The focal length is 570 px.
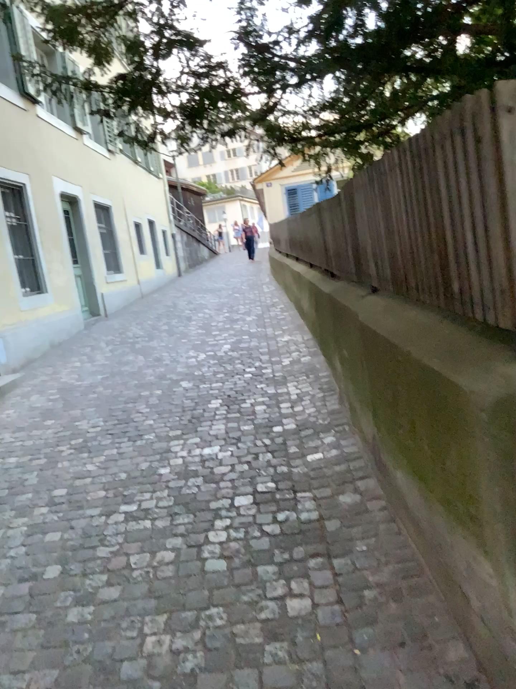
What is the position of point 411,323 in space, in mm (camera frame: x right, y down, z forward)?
(599, -54, 2225)

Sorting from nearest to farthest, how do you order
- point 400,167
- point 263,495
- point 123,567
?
point 400,167 → point 123,567 → point 263,495

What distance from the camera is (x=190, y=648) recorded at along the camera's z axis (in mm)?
1939

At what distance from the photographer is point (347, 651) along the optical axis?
72.5 inches

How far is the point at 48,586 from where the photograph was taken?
2.38m

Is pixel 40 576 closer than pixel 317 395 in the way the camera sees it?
Yes

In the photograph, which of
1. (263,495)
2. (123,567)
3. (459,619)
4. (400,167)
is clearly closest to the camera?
(459,619)

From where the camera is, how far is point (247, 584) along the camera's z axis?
2250 millimetres

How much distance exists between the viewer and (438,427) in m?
1.76

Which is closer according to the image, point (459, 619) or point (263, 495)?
point (459, 619)

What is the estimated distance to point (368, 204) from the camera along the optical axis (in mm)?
2844

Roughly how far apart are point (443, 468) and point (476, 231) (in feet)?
2.39

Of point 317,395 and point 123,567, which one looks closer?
point 123,567

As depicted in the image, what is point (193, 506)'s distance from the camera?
2.93 m

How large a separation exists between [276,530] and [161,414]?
2.02 metres

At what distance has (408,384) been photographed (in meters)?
2.05

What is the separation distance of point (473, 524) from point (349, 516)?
1111 millimetres

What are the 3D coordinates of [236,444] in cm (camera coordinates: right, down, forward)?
(-13, 68, 366)

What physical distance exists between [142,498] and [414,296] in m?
1.77

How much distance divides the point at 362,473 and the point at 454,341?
1.39 metres

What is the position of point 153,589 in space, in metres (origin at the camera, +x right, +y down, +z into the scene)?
(-0.41, 1.00, 2.28)

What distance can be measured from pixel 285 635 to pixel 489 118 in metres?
1.71

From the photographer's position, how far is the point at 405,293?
100 inches
